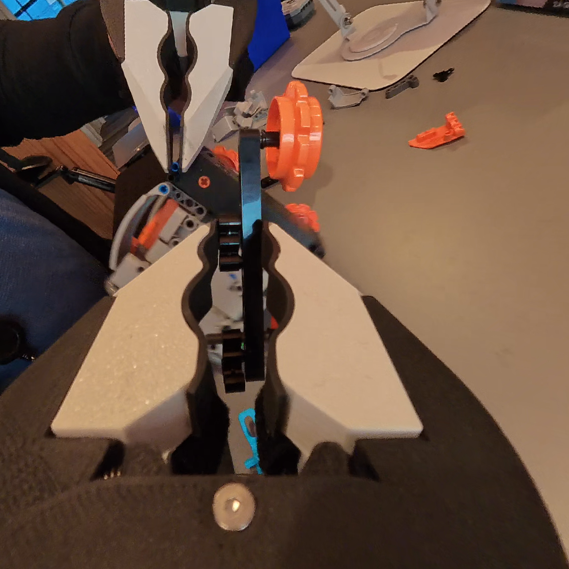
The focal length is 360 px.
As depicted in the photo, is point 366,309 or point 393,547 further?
point 366,309

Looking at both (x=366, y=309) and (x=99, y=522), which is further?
(x=366, y=309)

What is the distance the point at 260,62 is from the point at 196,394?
0.715 m

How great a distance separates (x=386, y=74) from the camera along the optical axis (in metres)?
0.421

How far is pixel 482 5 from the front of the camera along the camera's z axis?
413 mm

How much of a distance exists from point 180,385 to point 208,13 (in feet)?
0.707

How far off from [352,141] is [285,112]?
0.931 feet

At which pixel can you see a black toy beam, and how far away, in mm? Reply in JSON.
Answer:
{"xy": [251, 248], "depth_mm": 137}

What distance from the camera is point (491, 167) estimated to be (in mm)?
284

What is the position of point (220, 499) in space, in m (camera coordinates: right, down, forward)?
(-0.010, 0.030, 0.052)

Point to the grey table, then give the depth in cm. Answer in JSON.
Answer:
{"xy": [504, 248], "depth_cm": 24.4}

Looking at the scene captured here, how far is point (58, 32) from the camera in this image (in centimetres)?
29.9

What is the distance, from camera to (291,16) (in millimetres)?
652

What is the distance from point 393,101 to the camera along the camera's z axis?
0.390 meters

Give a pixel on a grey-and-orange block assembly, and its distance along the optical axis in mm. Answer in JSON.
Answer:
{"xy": [163, 235], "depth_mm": 191}

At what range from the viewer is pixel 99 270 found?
14.74 inches

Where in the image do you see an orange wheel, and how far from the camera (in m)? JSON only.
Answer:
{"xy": [295, 136], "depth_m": 0.122}

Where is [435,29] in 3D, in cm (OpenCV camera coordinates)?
(17.2, -30.0, 42.5)

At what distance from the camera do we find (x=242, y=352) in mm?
143

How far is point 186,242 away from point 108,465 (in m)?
0.070
